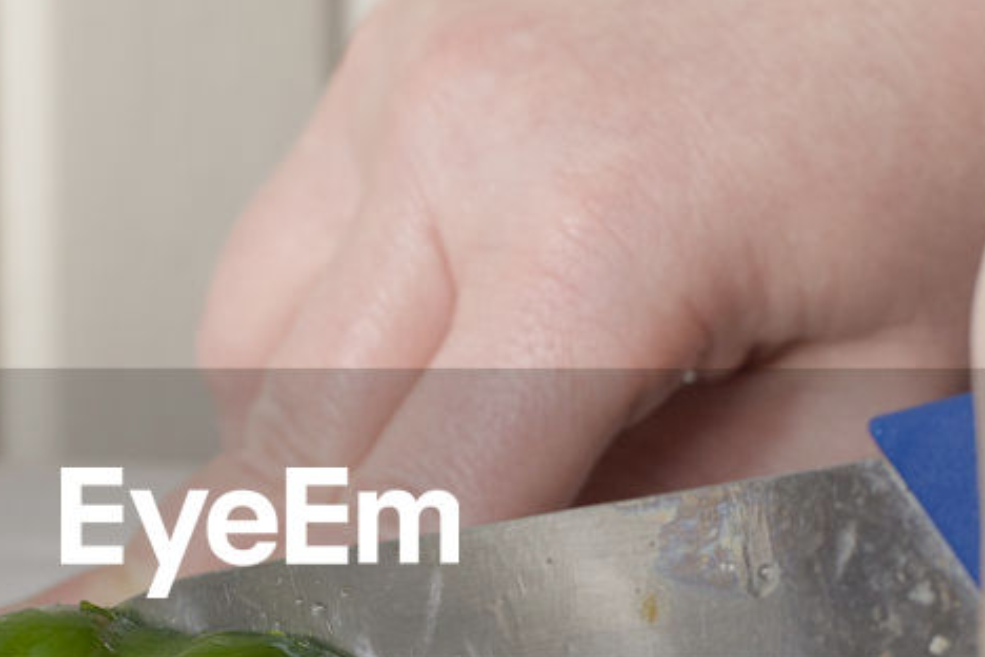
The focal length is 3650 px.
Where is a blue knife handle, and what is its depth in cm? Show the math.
Pixel: (937, 468)
Endpoints: (914, 403), (977, 580)
Apparent span = √((977 - 914)² + (580 - 403)²) = 188 px
True span ≈ 2.5 cm
Depth = focal length · true span / apparent span = 3650 · 2.5 / 188 = 48.5 cm
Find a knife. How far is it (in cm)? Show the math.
Pixel: (666, 647)
Endpoints: (139, 613), (973, 613)
Apparent span = 973 - 139 = 834 px
True span ≈ 11.2 cm
Depth = focal length · true span / apparent span = 3650 · 11.2 / 834 = 49.0 cm
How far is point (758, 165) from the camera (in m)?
0.590
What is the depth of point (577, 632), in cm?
49.4
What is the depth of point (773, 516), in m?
0.490
